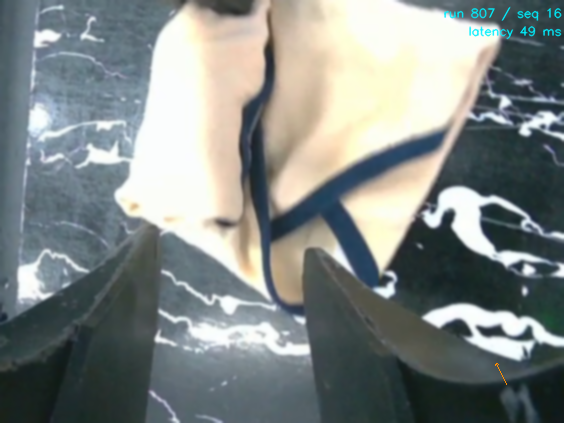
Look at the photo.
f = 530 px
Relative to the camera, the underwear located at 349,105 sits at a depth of 0.18 m.
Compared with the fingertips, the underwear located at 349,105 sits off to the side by 0.04 m to the right.
